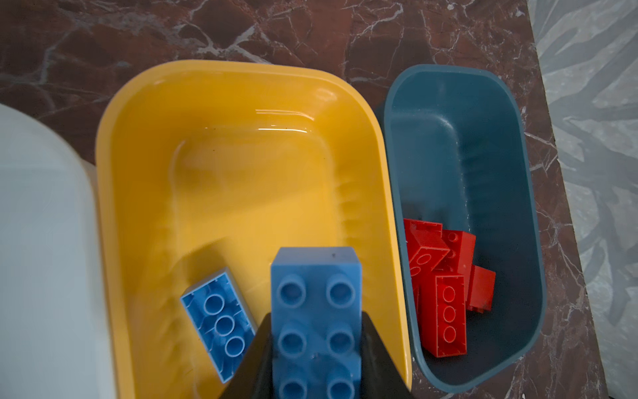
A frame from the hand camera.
The distance from the camera to the point at x=496, y=319 comes out to 9.2 inches.
Between the point at x=499, y=257 and the point at x=210, y=77, the one that comes first in depth is the point at x=210, y=77.
Along the depth axis, the point at x=333, y=147 lies beyond the point at x=317, y=291 by 5.2 inches.
When the point at x=538, y=326 and the point at x=546, y=126 are compared by camera distance, the farther is the point at x=546, y=126.
The point at x=333, y=147 lies at a distance from the point at x=546, y=126 of about 15.0 inches.
Straight-line distance, the point at x=496, y=319 to the point at x=538, y=326: 1.2 inches.
Taking depth into account, the point at x=499, y=257 and the point at x=210, y=77 are 12.4 inches apart.
